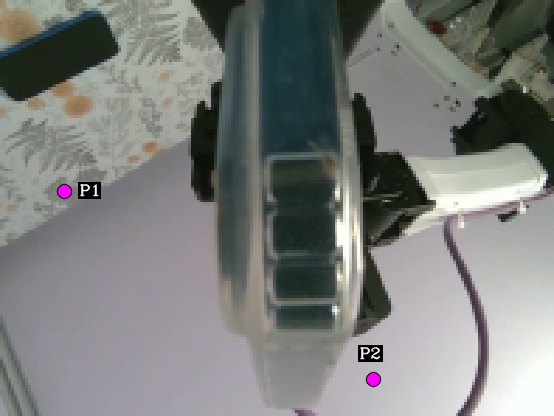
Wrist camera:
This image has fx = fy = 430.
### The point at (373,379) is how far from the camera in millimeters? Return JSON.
{"value_mm": 694}

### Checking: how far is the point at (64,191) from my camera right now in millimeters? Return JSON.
{"value_mm": 749}

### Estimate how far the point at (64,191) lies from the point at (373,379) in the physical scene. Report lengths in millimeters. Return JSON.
{"value_mm": 614}

